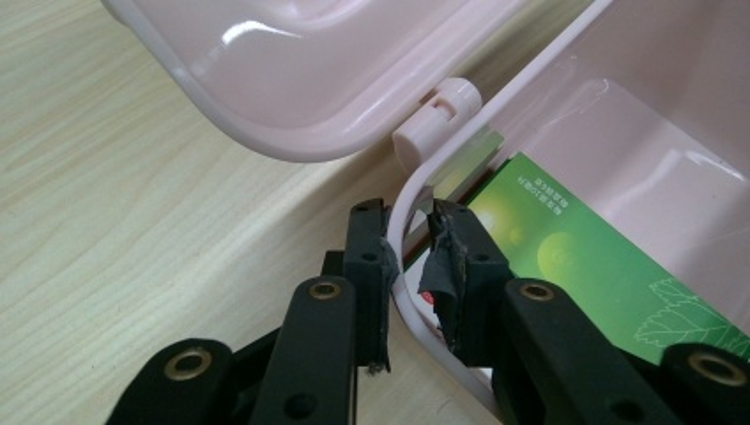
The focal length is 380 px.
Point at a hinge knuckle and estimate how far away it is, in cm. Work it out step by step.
Position in the image: (434, 112)
Edges: (419, 109), (448, 137)
Size in the image = √((448 − 419)² + (137 − 109)²) = 40 px
Real size ≈ 1.2 cm
Depth = focal length × real size ÷ size in the image = 380 × 1.2 ÷ 40 = 11.4 cm
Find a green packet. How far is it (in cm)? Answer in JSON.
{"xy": [600, 266], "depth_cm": 16.6}
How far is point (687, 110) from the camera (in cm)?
22.1
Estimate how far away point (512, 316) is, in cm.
6.9
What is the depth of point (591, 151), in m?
0.223
